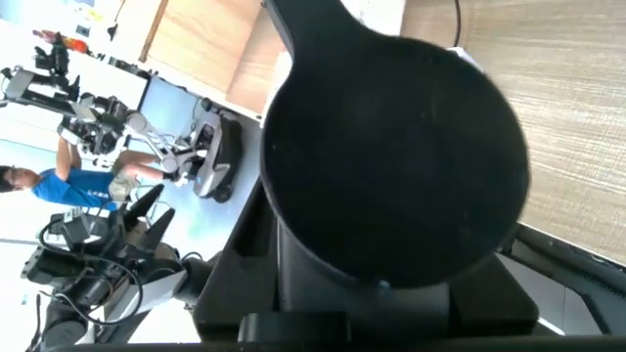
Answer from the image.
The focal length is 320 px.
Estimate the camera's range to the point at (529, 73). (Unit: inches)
I'd say 14.9 in.
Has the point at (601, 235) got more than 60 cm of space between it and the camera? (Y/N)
N
